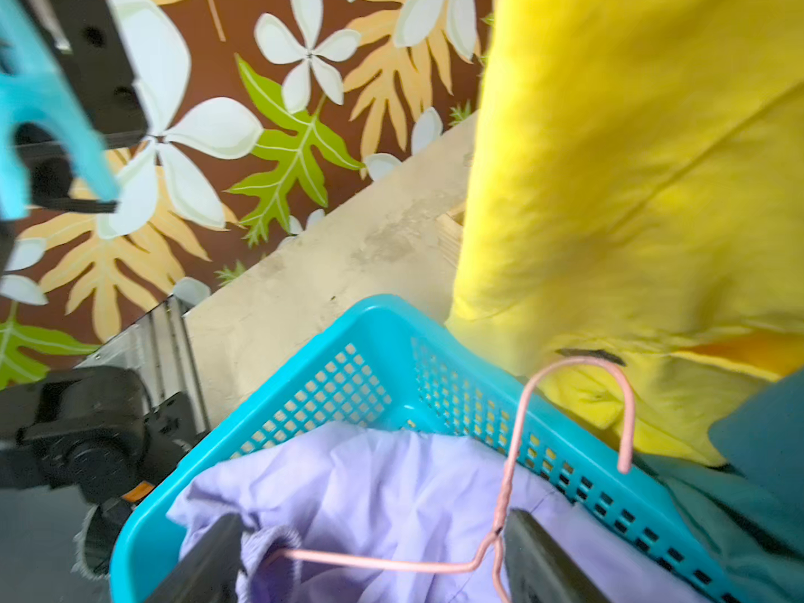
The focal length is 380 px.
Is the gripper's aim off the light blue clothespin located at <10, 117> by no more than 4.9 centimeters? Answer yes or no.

No

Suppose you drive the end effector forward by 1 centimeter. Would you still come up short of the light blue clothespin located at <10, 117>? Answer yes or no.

Yes

